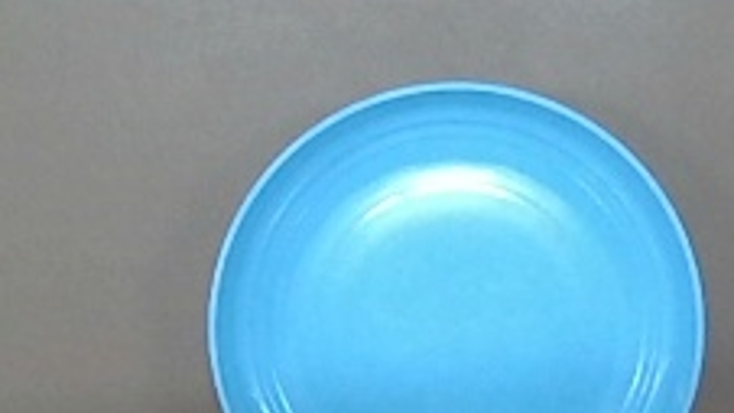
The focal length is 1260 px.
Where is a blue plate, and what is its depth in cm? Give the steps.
Position in the image: (456, 313)
Edge pixels: (212, 326), (703, 326)
Apparent size = 703 − 212 = 491 px
Physical size ≈ 19.7 cm
Distance from the camera = focal length × physical size / apparent size = 1260 × 19.7 / 491 = 50.6 cm
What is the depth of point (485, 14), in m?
0.506
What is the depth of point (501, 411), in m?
0.528
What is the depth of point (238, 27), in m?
0.508
